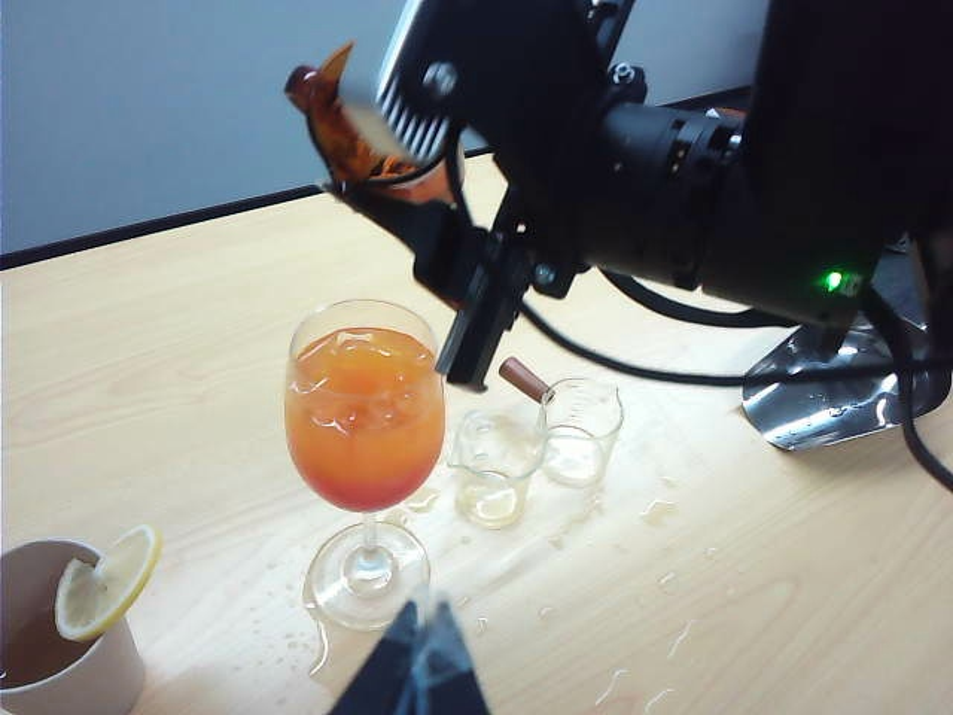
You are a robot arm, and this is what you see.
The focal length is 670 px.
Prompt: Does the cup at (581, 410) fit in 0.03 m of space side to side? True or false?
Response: false

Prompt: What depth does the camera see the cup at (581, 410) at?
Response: 55.6 cm

